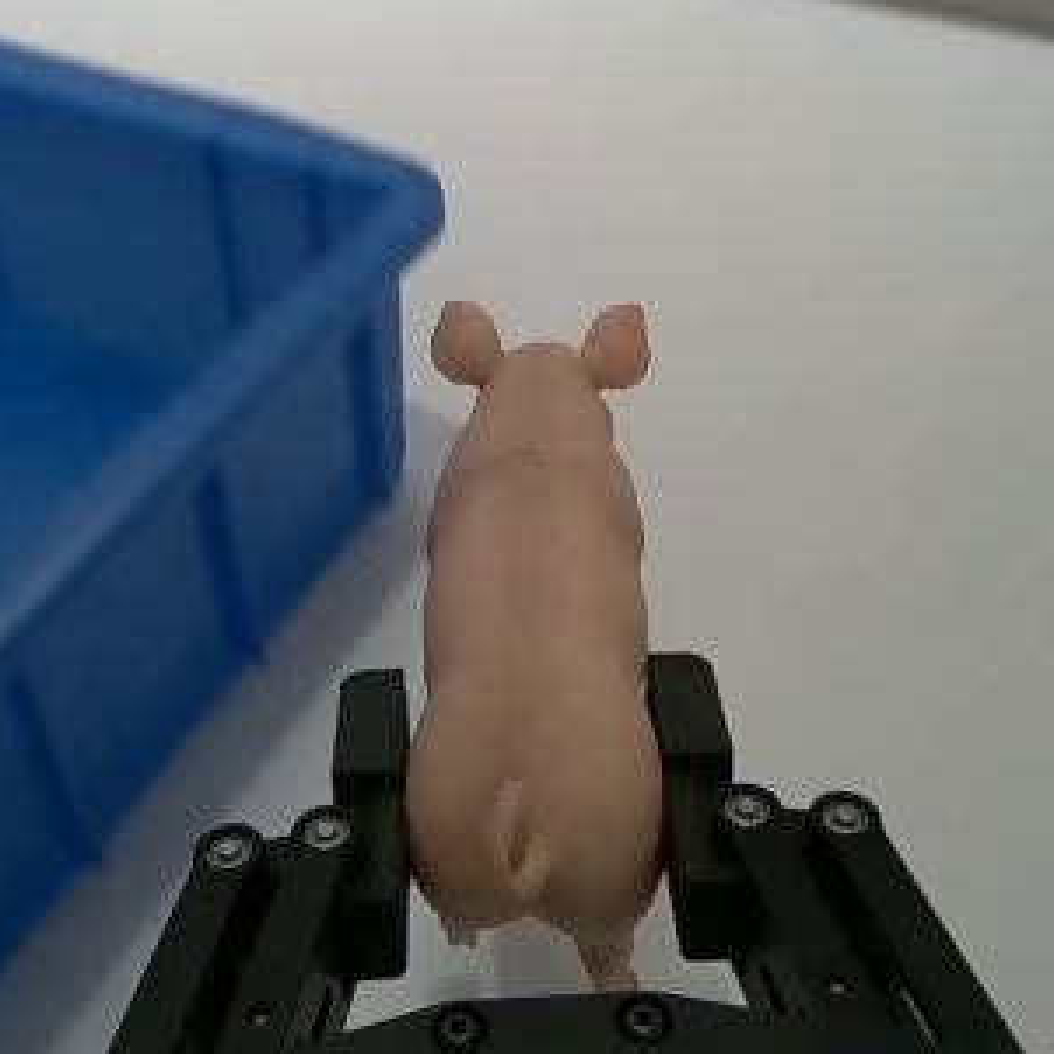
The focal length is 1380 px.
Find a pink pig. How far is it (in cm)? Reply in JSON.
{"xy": [530, 512], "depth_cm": 17.5}
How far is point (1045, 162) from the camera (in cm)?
39.7
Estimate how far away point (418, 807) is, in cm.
15.3
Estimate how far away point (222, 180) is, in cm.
28.0
